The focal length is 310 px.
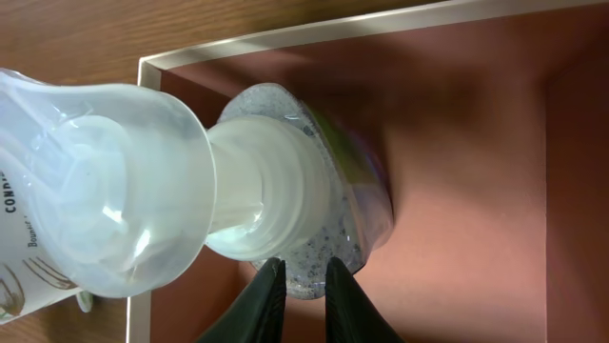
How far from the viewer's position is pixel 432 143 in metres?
0.181

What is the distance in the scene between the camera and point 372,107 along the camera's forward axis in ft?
0.641

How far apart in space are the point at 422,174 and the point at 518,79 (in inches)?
2.73

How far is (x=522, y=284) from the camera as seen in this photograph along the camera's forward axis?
161 millimetres

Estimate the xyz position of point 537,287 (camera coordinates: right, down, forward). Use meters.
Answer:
(0.122, 0.061, 0.158)

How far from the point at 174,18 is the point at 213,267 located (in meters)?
0.211

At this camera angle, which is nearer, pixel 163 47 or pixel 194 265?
pixel 194 265

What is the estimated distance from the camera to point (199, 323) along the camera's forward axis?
190 mm

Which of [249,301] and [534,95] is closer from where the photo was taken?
[249,301]

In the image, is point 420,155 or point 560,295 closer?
point 560,295

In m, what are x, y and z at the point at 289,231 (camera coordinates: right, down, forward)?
(-0.004, 0.019, 0.099)

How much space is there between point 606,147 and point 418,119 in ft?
0.296

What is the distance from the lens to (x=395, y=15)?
10.8 centimetres

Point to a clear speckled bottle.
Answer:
(328,239)

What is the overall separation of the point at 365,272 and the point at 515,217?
88 mm

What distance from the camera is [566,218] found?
13.7 cm

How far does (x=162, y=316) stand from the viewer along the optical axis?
16.2cm

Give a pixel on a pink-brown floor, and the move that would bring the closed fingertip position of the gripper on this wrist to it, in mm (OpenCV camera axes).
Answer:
(476, 191), offset (98, -23, 76)

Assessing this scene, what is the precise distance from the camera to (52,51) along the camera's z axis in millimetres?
333
